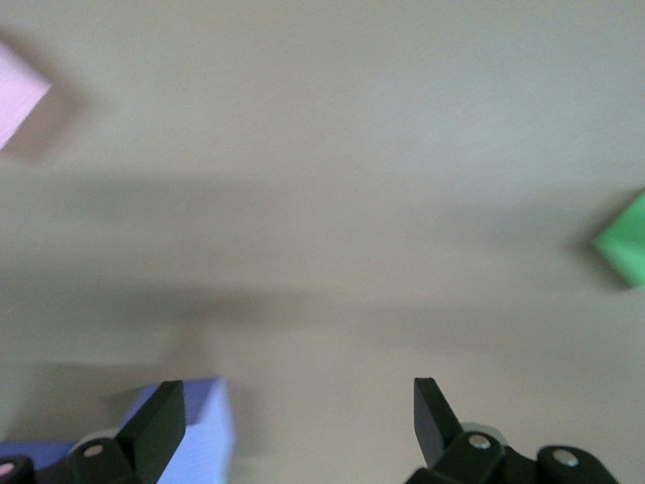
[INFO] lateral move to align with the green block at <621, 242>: right by 24.0 cm
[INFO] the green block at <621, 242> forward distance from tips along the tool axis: 13.7 cm
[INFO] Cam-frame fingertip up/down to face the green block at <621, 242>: up
